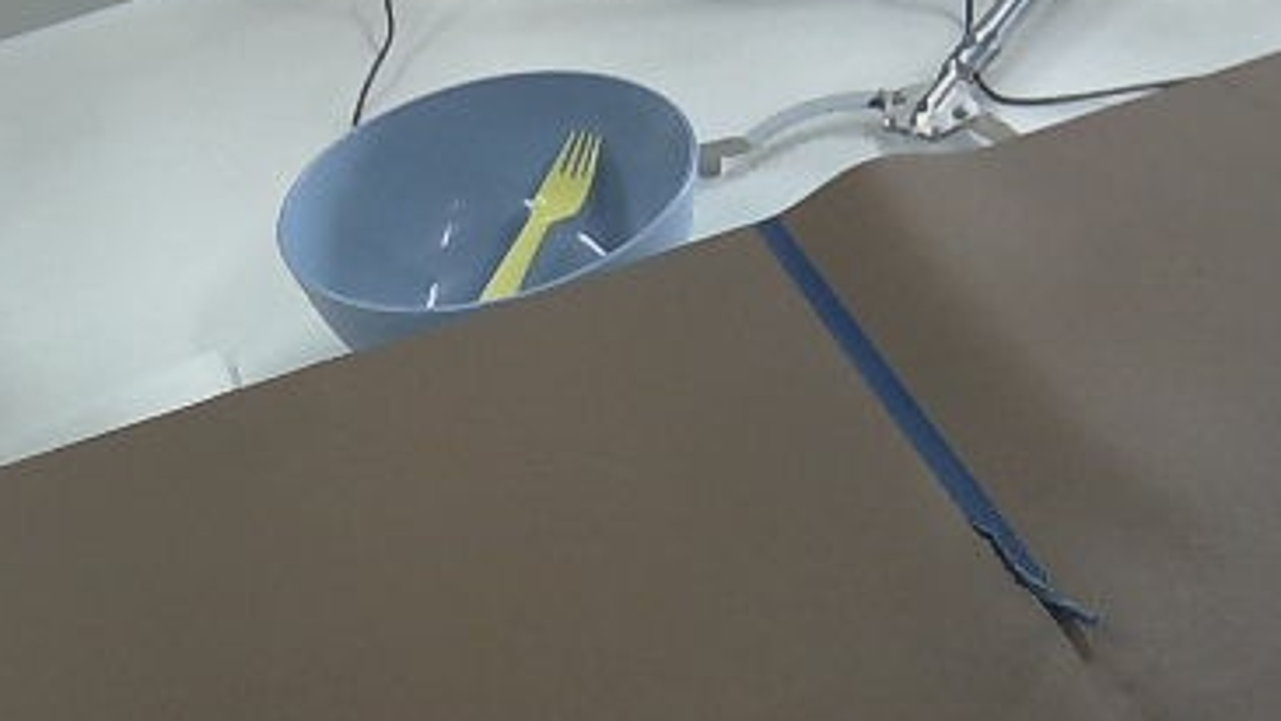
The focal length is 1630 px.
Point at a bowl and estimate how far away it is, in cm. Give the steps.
Location: (404, 215)
Edges: (285, 260), (686, 126)
Apparent span = sqrt((686 - 285)**2 + (260 - 126)**2) = 423 px
Real span ~ 19.4 cm
Distance from the camera = focal length * real span / apparent span = 1630 * 19.4 / 423 = 74.8 cm
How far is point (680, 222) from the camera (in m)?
0.699
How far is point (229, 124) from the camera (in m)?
1.042
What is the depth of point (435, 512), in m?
0.572
